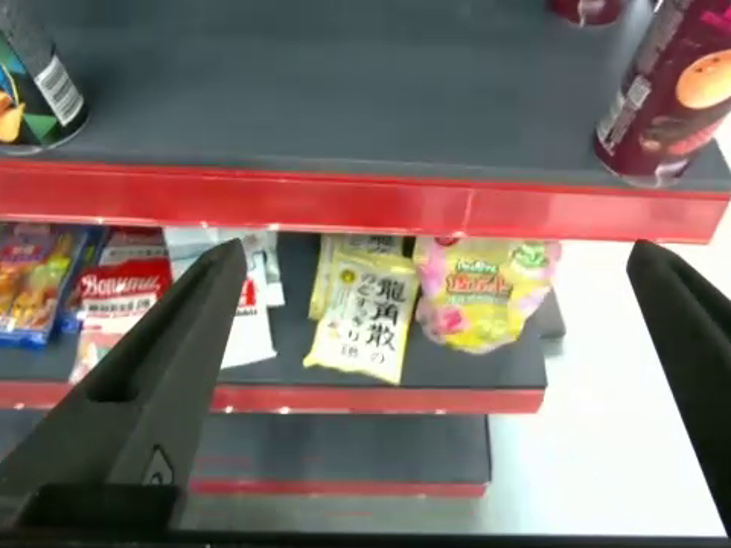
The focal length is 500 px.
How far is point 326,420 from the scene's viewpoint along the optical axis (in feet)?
3.43

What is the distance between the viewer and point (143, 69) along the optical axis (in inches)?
14.86

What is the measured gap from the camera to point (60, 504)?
63 mm

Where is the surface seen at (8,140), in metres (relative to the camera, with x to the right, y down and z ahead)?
(-0.210, -0.079, 0.311)

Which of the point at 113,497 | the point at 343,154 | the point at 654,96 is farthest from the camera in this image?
the point at 343,154

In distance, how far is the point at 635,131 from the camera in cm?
29.1

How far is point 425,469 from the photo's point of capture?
995 millimetres

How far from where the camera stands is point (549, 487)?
105.5 centimetres

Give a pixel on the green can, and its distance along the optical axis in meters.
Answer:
[2, 76], 0.280 meters

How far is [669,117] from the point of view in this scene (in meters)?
0.27

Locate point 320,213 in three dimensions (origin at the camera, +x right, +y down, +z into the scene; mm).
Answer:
(-28, -39, 331)

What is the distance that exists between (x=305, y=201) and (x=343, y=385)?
0.40 metres

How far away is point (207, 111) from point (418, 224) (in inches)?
6.38

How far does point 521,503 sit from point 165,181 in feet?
3.31

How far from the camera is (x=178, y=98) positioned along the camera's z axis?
14.10 inches

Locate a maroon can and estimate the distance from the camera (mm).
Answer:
[687,76], 252 mm

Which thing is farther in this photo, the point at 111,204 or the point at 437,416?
the point at 437,416

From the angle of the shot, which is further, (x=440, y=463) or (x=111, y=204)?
(x=440, y=463)
